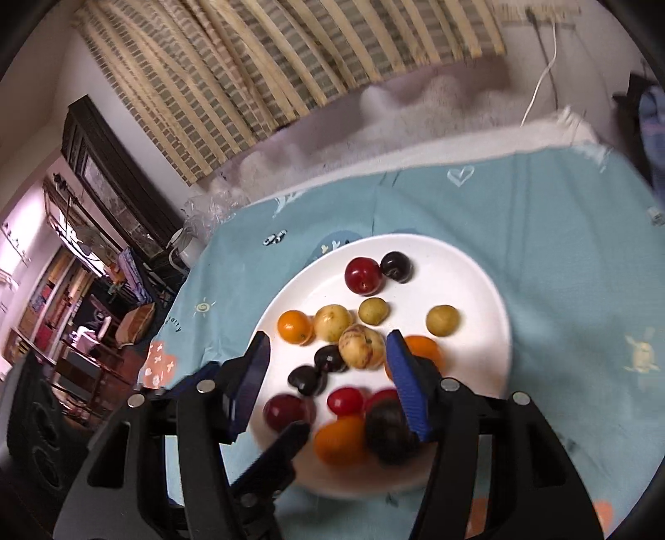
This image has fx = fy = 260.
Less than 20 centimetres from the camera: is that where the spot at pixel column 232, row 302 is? nope
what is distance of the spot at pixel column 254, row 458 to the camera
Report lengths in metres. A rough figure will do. roughly 0.21 metres
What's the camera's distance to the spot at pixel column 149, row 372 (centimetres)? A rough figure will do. roughly 38 centimetres
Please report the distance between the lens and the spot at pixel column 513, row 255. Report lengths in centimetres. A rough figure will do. roughly 21 centimetres
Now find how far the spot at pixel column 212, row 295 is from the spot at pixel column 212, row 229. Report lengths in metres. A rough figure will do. roughly 0.78 metres
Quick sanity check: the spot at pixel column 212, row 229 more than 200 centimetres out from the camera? nope
